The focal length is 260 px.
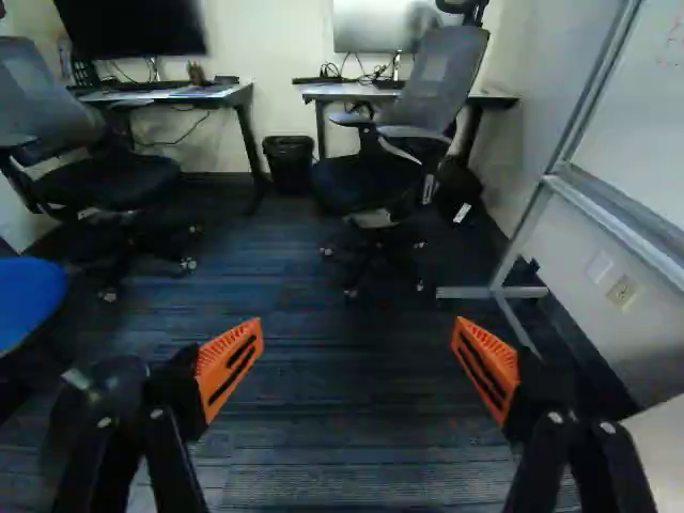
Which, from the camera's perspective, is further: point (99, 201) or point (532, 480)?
point (99, 201)

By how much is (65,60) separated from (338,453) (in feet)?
9.043

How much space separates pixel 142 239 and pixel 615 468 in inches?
76.06

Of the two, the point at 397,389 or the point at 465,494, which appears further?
the point at 397,389

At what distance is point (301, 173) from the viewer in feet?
6.760

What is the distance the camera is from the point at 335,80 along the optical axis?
68.84 inches

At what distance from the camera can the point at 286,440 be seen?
0.850 m

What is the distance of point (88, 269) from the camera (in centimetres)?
140.8

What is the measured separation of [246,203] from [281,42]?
1.095 meters

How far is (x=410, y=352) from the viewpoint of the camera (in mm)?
1093

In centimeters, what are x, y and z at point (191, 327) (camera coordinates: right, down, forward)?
(-72.9, 27.4, 116.9)

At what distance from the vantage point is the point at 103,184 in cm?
108.0

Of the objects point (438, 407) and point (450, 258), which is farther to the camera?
point (450, 258)

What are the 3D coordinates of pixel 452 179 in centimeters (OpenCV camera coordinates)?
(75.0, -65.7, 189.5)

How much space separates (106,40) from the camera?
4.903ft

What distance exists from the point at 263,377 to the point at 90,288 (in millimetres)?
1129

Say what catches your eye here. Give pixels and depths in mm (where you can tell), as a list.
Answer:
- dark floor (342,438): 856 mm
- blue stool (26,300)

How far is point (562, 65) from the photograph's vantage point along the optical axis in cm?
116.3
